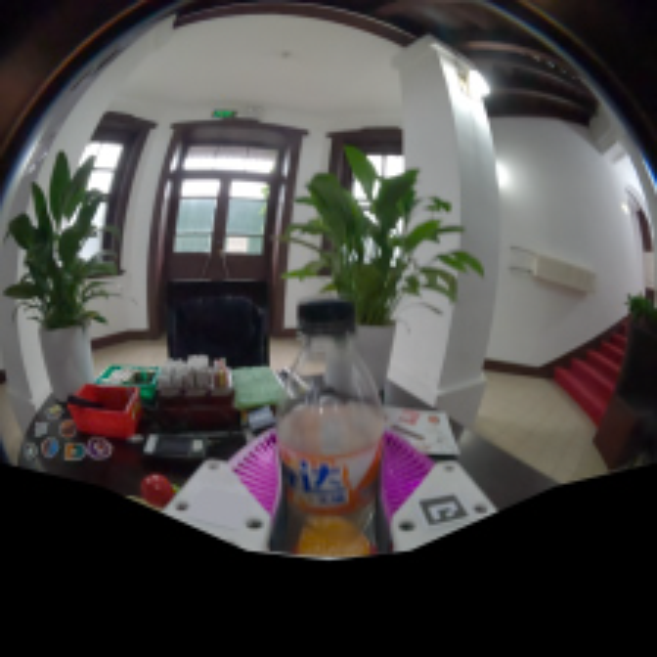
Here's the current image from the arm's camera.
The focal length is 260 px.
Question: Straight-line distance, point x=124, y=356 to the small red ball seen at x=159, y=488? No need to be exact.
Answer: 304 cm.

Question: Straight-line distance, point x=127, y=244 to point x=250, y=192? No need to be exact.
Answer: 191 cm.

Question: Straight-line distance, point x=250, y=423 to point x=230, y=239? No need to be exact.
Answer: 349 cm.

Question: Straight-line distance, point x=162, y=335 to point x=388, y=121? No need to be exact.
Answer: 435 cm.

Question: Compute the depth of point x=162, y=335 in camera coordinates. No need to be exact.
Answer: 305 cm.

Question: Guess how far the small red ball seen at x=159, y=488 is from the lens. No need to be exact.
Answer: 12 cm.

